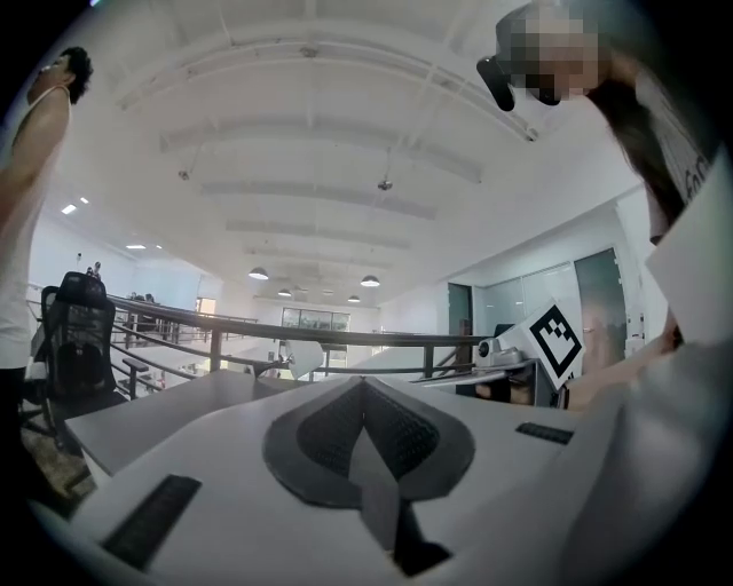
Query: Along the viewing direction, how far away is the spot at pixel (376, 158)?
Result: 233.5 cm
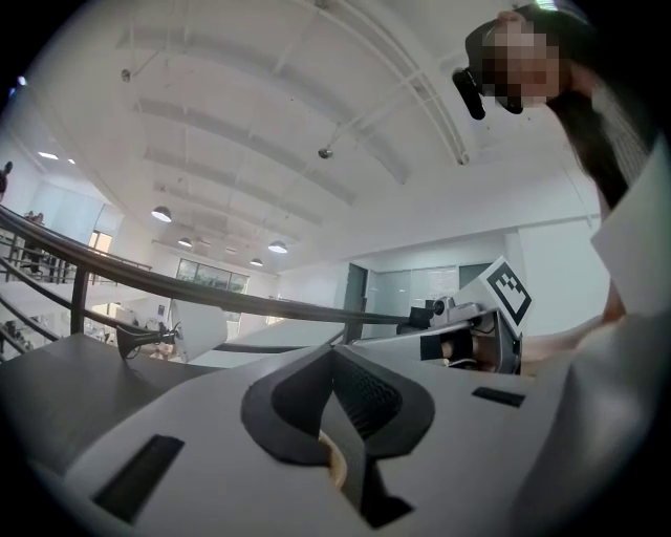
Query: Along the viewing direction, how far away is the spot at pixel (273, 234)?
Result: 508.3 cm
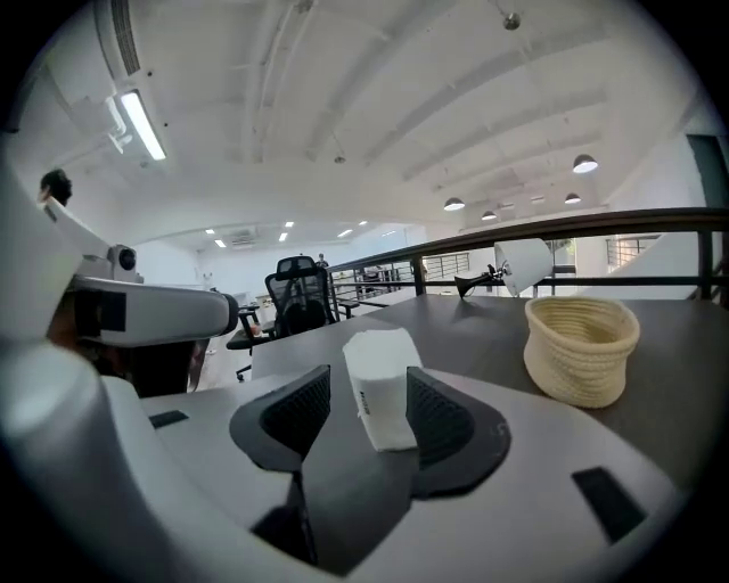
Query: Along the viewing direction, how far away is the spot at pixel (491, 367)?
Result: 21.9 cm
